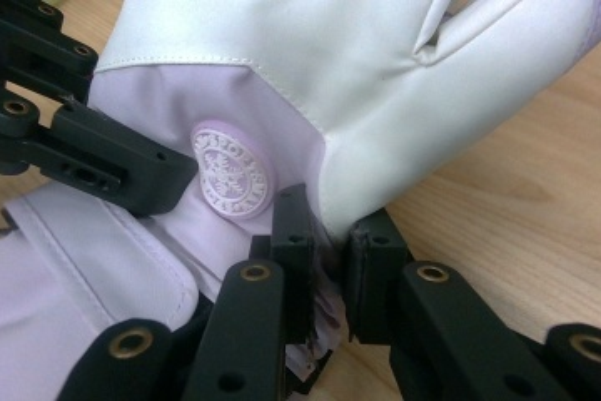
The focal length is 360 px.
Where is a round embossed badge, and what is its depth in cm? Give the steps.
Location: (229, 172)
Endpoints: (194, 130), (262, 210)
Apparent size = √((262 - 194)² + (210 - 130)²) = 105 px
True size ≈ 2.7 cm
Depth = focal length × true size / apparent size = 360 × 2.7 / 105 = 9.3 cm
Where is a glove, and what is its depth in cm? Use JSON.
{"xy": [334, 192], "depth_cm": 8.6}
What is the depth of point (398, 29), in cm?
7.1
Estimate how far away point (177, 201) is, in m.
0.10
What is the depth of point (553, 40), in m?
0.07
